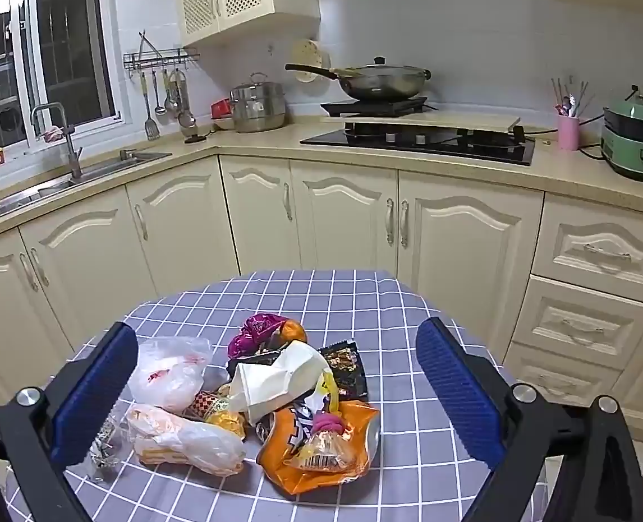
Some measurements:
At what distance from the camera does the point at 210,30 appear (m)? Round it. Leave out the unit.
1.4
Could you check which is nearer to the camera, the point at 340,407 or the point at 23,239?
point at 340,407
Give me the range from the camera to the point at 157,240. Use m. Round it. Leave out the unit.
1.2
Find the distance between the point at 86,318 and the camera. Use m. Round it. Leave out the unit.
1.1
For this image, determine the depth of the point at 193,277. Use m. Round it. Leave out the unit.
1.4
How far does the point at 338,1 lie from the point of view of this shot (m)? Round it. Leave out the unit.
1.3
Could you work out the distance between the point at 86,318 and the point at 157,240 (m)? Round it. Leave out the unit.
0.4
